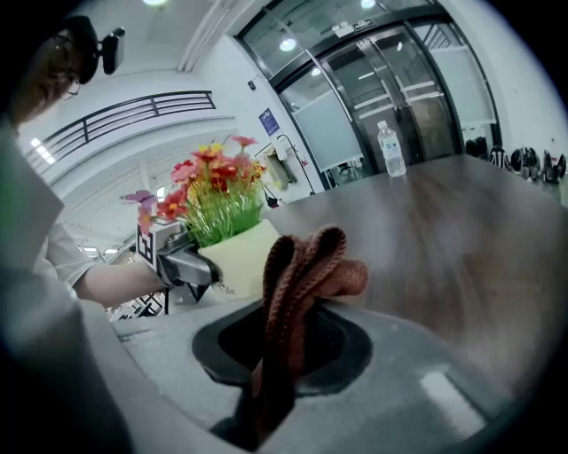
Input: Which one is deeper in the image, the folded rust-brown cloth at pixel (306,270) or the point at (225,113)?
Output: point at (225,113)
Input: Please determine how far apart the folded rust-brown cloth at pixel (306,270) and the point at (225,113) are. In metres, please. No need to be exact. Number only.
Output: 3.4
Input: What depth does the camera see the point at (177,124) at? In metres, please. No need to be exact. Number only.
Output: 1.6
Input: Not the pixel distance, the real one: how far is the point at (303,120) from the point at (279,228)? In metres, please. No need to be exact. Number only.
Output: 2.6
Input: How far is the point at (290,117) from where the picture was taken? In metres, please. No need to be exact. Number only.
Output: 2.1
Input: Tell me whether the point at (279,228) is closer to the camera than the point at (175,144). True or false?
Output: True
Input: How far does the point at (303,120) lie from the point of view of this shot? In metres, please. No need to be exact. Number only.
Output: 2.1
